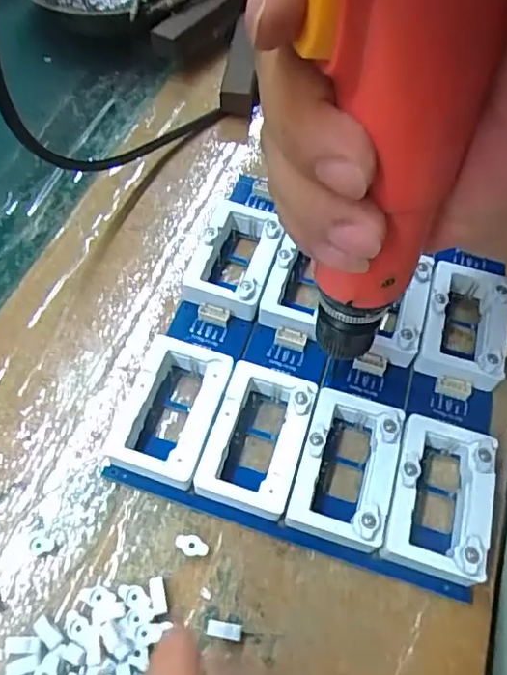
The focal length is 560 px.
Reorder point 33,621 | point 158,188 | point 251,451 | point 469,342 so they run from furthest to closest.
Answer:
point 158,188 → point 469,342 → point 251,451 → point 33,621

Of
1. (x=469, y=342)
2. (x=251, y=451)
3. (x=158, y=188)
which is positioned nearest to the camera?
(x=251, y=451)

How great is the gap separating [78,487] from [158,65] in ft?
0.956

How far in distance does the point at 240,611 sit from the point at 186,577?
1.00 inches

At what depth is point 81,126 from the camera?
35.8cm

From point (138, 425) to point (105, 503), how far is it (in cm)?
3.6

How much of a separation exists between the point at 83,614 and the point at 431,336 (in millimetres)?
193

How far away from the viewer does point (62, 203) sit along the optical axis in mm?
328

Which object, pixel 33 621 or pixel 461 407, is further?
pixel 461 407

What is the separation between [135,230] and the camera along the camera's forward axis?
0.317 meters

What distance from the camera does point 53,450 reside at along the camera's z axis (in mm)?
256

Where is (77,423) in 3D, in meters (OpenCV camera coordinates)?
(-0.082, 0.040, 0.263)

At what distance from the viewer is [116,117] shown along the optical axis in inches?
14.34

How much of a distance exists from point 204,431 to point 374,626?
104 millimetres

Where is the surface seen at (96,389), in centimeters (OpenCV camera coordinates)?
(-7.6, 2.5, 27.1)

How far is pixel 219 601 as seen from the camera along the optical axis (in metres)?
0.233

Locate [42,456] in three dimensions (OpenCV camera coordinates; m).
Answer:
(-0.094, 0.053, 0.255)

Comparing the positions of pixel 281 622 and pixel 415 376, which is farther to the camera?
pixel 415 376

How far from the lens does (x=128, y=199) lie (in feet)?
1.066

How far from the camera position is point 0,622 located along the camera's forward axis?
0.224m

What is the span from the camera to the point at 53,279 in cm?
30.0

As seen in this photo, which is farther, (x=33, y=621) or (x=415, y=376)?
(x=415, y=376)
